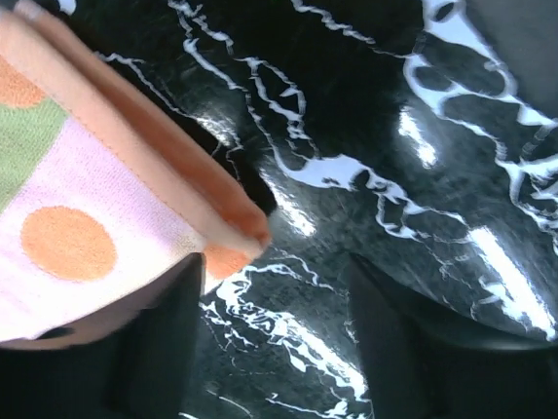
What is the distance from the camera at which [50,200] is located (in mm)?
161

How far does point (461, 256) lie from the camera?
0.542 feet

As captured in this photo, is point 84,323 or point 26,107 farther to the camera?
point 26,107

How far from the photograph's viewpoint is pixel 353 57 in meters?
0.125

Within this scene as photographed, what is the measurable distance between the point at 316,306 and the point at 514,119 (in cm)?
11.9

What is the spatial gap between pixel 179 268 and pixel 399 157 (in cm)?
8.9

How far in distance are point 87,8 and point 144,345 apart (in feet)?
0.360

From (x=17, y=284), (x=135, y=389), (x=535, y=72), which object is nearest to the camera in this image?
(x=135, y=389)

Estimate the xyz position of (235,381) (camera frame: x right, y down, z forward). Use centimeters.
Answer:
(-2.8, 10.9, 23.9)

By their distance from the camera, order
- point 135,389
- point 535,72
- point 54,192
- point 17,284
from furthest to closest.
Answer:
point 17,284, point 54,192, point 535,72, point 135,389

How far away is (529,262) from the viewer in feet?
0.535

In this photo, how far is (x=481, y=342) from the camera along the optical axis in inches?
2.56

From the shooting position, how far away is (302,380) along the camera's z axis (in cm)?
23.0

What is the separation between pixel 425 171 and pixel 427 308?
0.069m

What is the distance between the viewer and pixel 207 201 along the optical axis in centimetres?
14.6

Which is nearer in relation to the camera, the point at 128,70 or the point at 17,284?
the point at 128,70

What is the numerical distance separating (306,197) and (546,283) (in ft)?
0.379

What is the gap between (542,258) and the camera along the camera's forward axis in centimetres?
16.1

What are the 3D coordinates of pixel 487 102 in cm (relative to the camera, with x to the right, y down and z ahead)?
(7.0, -3.6, 12.8)

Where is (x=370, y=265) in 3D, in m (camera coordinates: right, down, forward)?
(0.031, 0.019, 0.129)

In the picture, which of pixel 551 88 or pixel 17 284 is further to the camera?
pixel 17 284

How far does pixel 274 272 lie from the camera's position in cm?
18.2
